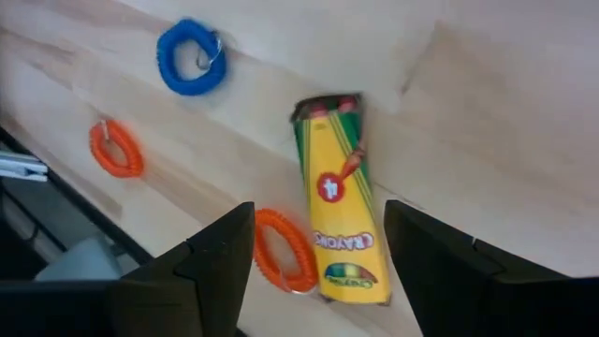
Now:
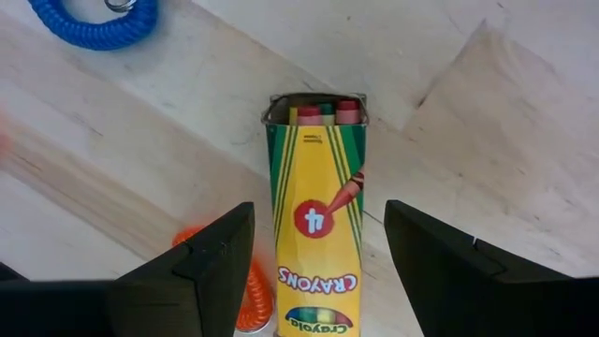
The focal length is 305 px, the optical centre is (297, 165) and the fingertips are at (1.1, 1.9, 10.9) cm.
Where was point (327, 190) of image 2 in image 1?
[336, 164]
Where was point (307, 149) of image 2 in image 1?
[318, 135]
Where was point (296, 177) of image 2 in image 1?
[313, 157]
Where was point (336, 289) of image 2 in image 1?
[357, 246]
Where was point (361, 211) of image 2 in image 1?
[367, 178]
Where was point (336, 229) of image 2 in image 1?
[347, 194]
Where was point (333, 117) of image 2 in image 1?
[337, 110]
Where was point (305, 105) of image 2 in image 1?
[316, 105]
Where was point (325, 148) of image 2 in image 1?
[330, 131]
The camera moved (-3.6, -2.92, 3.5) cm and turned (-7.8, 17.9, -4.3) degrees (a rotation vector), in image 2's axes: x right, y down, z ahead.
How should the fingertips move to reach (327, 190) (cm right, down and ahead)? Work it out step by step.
Match in image 1: (336, 164)
Lens distortion: small
With the camera's turn undone = (336, 164) rotated by (7.8, -17.9, 4.3) degrees = (241, 121)
Parallax in x = 241 - 327 = -86 px
Pixels from centre = 241 - 297 = -56 px
Depth = (focal length * move right - pixels from centre * move ahead) / parallax = (305 * (-3.6) - (-56) * 3.5) / (-86) = (-1098 - (-196)) / (-86) = -902 / (-86) = 10.5 cm
Right of the camera = (x - centre x) * depth / focal length = (327 - 297) * 10.5 / 305 = 1.0 cm
Down from the camera = (y - centre y) * depth / focal length = (190 - 165) * 10.5 / 305 = 0.9 cm
Offset = (right, down, depth) - fingertips = (1.0, 0.9, 10.5) - (1.1, 1.9, 10.9) = (-0.1, -1.0, -0.4) cm
Would closing now pinch that exact spot? maybe
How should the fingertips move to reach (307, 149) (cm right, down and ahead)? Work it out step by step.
Match in image 1: (318, 135)
Lens distortion: small
With the camera's turn undone = (318, 135) rotated by (7.8, -17.9, 4.3) degrees = (224, 89)
Parallax in x = 224 - 307 = -83 px
Pixels from centre = 224 - 297 = -73 px
Depth = (focal length * move right - pixels from centre * move ahead) / parallax = (305 * (-3.6) - (-73) * 3.5) / (-83) = (-1098 - (-255.5)) / (-83) = -842.5 / (-83) = 10.2 cm
Right of the camera = (x - centre x) * depth / focal length = (307 - 297) * 10.2 / 305 = 0.3 cm
Down from the camera = (y - centre y) * depth / focal length = (149 - 165) * 10.2 / 305 = -0.5 cm
Offset = (right, down, depth) - fingertips = (0.3, -0.5, 10.2) - (1.1, 1.9, 10.9) = (-0.8, -2.4, -0.7) cm
Would closing now pinch that exact spot? no
